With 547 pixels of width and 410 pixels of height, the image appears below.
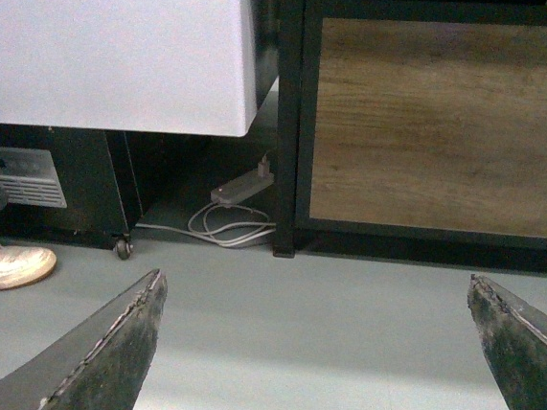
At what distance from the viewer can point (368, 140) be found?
2.462ft

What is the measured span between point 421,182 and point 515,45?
0.945 feet

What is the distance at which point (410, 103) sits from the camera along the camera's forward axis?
27.60 inches

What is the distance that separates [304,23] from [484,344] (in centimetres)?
67.0

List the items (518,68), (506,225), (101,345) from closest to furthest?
(101,345), (518,68), (506,225)

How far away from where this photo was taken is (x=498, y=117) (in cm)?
68.8

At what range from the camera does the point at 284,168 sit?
80.6cm

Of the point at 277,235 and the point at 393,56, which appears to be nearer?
the point at 393,56

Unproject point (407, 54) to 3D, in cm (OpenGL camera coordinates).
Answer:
(23.4, 26.3, -65.7)

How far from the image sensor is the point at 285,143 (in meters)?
0.778

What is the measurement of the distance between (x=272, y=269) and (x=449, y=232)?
406mm

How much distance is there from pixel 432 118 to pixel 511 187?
0.228 meters

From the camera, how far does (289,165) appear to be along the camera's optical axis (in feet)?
2.632

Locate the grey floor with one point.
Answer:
[340, 335]

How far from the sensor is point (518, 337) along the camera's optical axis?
3.14 inches

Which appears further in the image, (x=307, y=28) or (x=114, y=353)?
(x=307, y=28)

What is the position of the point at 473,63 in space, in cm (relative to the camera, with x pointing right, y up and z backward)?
(34.7, 24.5, -64.8)

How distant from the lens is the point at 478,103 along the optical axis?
0.681 m
